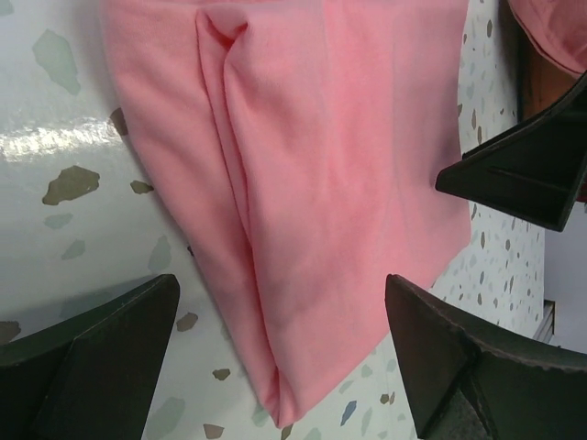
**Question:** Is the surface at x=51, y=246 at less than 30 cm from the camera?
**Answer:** yes

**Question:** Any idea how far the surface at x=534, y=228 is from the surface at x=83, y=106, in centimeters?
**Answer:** 64.3 cm

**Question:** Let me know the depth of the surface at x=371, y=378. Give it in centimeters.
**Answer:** 27.1 cm

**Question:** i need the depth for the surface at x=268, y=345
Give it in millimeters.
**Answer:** 179 mm

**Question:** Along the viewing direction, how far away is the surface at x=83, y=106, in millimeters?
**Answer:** 124 mm

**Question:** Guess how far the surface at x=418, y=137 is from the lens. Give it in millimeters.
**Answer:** 240 mm

